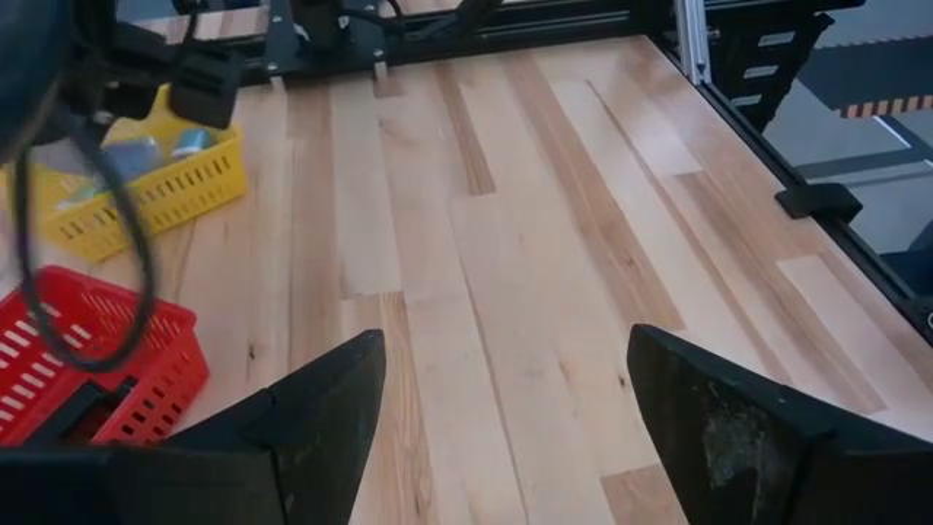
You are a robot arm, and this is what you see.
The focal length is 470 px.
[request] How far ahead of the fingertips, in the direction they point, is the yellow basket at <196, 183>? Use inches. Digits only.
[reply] 10.1
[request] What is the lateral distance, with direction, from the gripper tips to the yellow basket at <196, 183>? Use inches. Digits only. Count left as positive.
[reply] +8.6
